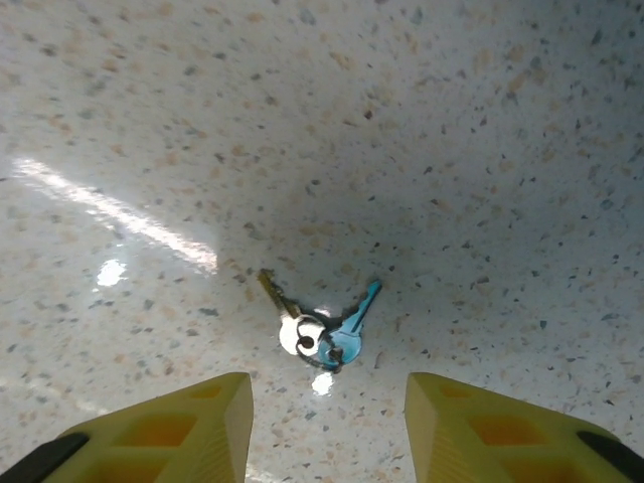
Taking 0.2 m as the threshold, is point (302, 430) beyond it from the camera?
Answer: no
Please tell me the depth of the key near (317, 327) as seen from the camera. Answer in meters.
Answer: 0.119 m
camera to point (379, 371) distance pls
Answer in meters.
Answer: 0.126 m
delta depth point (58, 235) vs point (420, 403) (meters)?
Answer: 0.028 m
